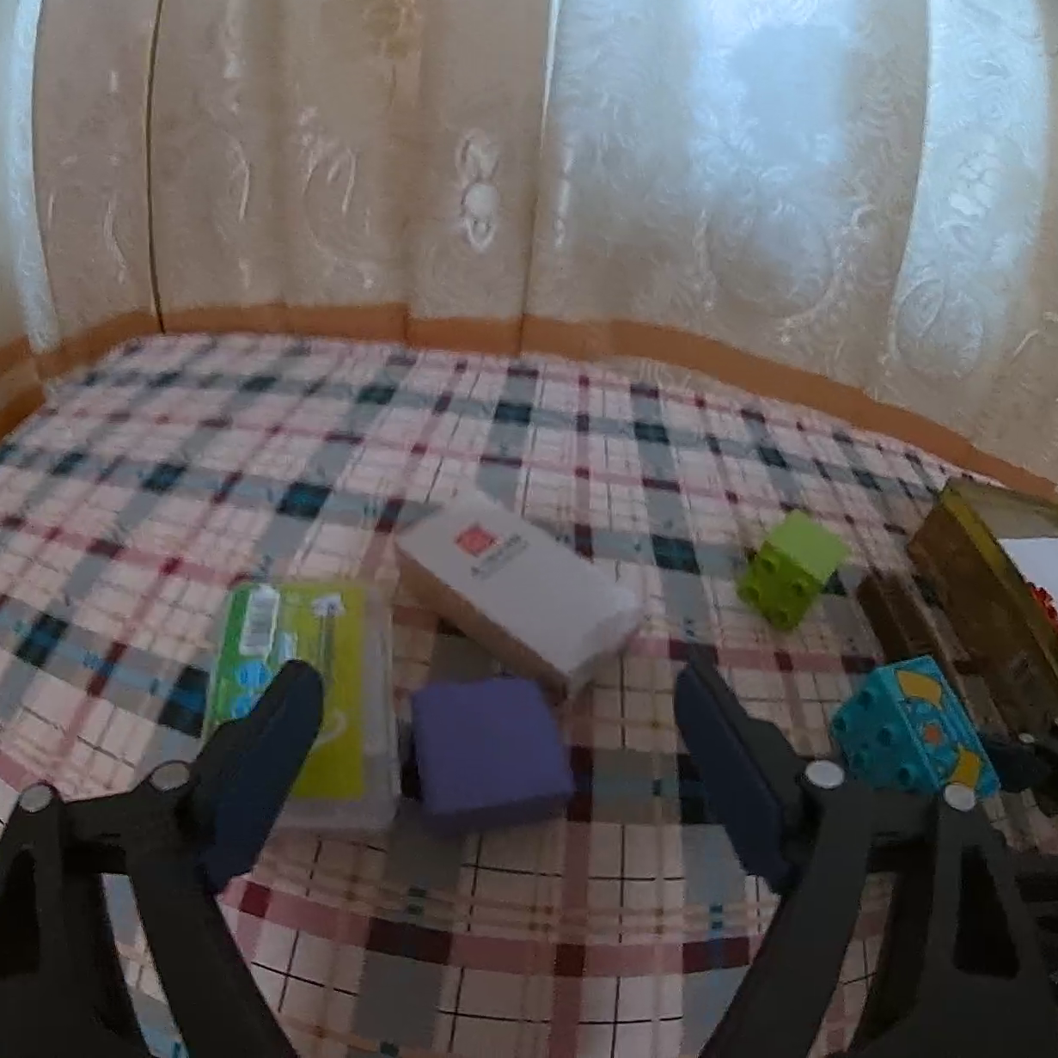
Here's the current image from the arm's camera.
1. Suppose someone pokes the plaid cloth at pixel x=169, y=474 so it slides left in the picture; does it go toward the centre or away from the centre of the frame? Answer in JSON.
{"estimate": "away from the centre"}
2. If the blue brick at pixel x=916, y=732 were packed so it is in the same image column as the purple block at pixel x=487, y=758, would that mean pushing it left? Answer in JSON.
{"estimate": "yes"}
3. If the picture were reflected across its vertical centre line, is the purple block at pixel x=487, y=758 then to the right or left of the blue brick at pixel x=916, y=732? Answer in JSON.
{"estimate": "right"}
